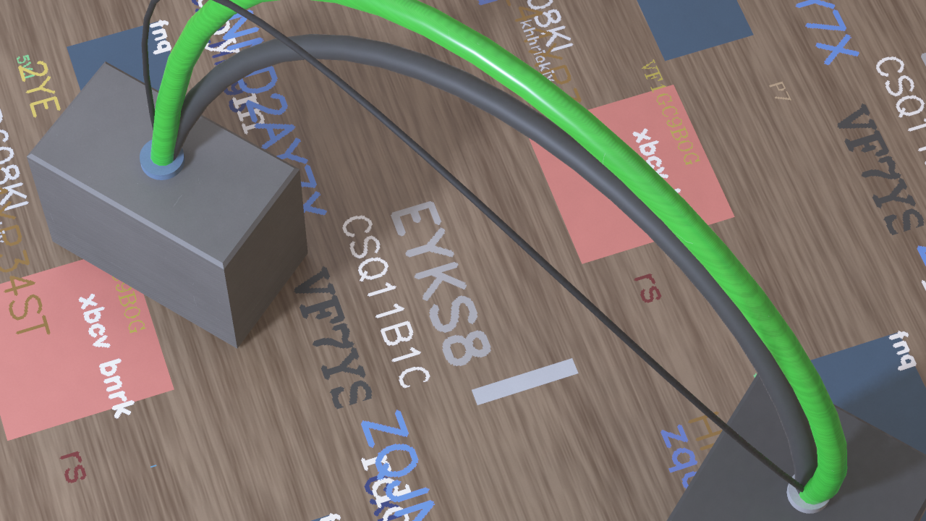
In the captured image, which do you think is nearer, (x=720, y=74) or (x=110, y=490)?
(x=110, y=490)

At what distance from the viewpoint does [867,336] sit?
1.271 m

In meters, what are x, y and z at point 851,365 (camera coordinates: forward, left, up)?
(1.263, -0.215, -0.058)

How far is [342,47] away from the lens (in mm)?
1089

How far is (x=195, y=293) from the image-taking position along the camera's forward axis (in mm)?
1227

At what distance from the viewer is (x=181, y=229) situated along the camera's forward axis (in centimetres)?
118.4

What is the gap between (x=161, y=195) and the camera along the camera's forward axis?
1.193 meters

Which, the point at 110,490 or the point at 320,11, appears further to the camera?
the point at 320,11

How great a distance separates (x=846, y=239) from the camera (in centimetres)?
129.9

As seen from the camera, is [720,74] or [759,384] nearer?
[759,384]

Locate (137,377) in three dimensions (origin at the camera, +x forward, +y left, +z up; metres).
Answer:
(1.253, 0.179, -0.064)

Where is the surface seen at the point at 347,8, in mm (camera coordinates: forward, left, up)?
(1368, 69, 151)

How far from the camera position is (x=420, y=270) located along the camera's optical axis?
1.286 m

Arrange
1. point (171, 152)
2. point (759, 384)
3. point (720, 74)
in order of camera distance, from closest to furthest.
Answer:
point (759, 384) < point (171, 152) < point (720, 74)

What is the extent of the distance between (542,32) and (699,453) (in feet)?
0.928

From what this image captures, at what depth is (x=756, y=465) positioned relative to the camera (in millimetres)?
1091

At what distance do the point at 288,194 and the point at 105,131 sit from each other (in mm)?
103

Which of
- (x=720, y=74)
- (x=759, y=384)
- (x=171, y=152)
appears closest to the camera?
(x=759, y=384)

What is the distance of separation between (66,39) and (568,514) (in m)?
0.418

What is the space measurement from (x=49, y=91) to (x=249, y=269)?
0.208 metres

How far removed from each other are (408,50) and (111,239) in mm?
246

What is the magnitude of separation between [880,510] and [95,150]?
1.470 ft

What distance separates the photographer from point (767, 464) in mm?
1024
